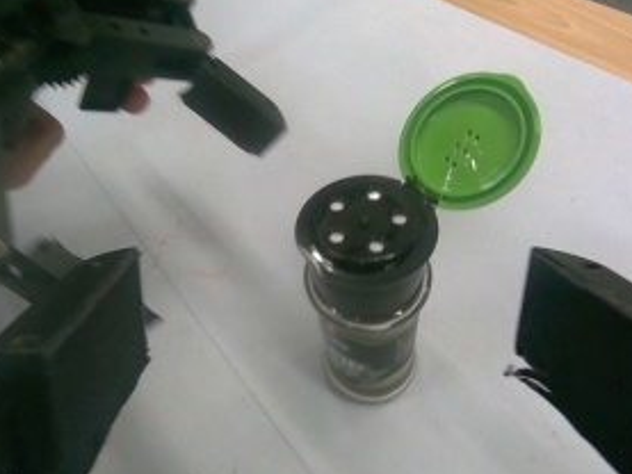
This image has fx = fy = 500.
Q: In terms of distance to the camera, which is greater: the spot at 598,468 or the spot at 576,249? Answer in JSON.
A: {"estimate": "spot at 576,249"}
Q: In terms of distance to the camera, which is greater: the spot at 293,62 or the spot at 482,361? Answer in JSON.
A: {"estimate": "spot at 293,62"}
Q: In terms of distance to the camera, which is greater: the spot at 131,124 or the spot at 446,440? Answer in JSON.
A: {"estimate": "spot at 131,124"}
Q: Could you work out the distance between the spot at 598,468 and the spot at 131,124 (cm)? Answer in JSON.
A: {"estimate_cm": 33.2}
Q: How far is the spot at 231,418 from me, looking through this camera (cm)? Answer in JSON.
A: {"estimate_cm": 21.9}
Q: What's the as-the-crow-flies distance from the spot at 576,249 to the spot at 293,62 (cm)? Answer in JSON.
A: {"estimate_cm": 23.1}
